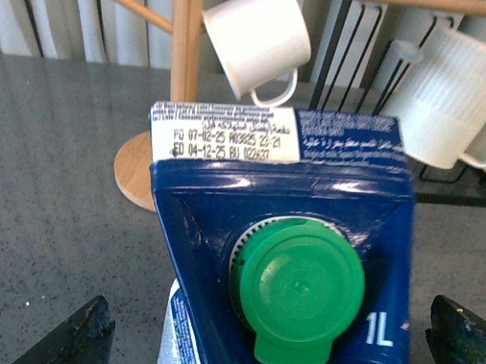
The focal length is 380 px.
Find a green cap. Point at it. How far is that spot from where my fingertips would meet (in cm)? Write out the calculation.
Where the fingertips would meet: at (263, 302), depth ≈ 10.2 cm
Green cap: at (298, 287), depth ≈ 8.1 cm
Forward = object depth − fingertip depth = 8.1 − 10.2 = -2.1 cm
Right of the fingertips ≈ 0.6 cm
Down from the fingertips ≈ -0.7 cm
Distance = √(forward² + right² + down²) = √((-2.1)² + 0.6² + (-0.7)²) = 2.3 cm
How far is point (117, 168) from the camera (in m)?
0.36
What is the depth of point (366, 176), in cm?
9.1
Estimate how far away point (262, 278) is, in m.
0.08
